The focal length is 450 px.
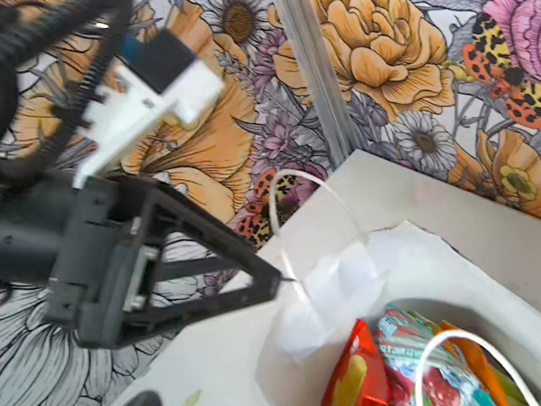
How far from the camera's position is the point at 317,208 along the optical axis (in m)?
0.780

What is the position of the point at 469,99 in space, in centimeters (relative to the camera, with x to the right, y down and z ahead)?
(26.4, -12.7, 54.8)

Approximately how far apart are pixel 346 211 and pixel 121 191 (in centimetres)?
53.5

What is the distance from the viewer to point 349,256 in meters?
0.371

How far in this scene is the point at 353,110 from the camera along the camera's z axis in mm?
775

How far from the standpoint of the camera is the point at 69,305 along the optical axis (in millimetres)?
237

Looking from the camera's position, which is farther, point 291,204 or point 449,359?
point 291,204

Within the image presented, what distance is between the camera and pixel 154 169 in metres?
0.659

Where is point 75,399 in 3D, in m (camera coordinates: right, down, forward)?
(-0.240, 0.236, 0.708)

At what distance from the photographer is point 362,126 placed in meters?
0.789

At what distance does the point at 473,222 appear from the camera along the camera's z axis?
62.7 centimetres

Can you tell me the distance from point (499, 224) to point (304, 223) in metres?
0.316

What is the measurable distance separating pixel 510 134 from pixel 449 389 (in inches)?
13.77

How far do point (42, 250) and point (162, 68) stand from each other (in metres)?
0.103

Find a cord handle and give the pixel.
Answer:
(275, 220)

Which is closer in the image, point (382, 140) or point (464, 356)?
point (464, 356)

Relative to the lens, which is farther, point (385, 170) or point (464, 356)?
point (385, 170)

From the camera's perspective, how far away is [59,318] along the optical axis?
9.45 inches
